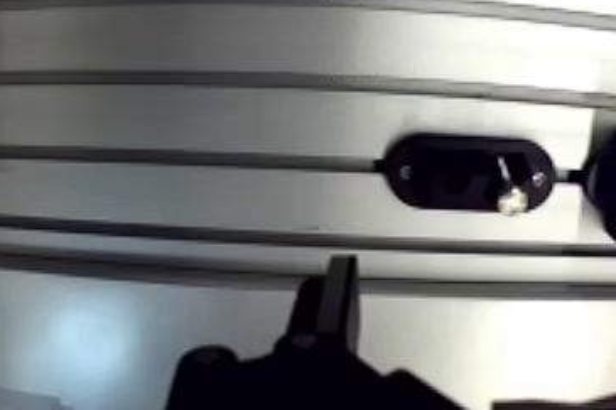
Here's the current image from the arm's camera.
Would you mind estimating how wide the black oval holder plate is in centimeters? 4.5 cm.
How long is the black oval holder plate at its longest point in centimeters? 10.8 cm.
